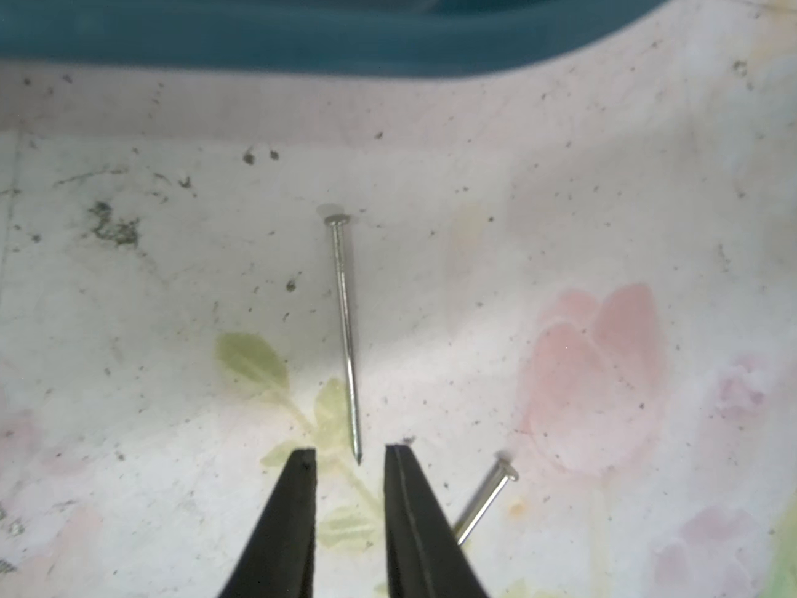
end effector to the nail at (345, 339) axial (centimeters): 3.4
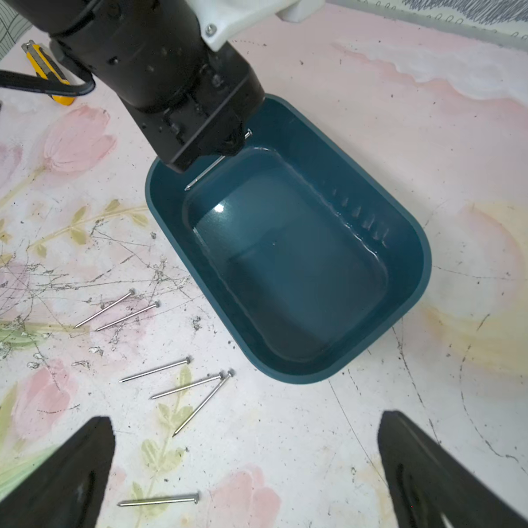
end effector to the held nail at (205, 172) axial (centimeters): 29.3
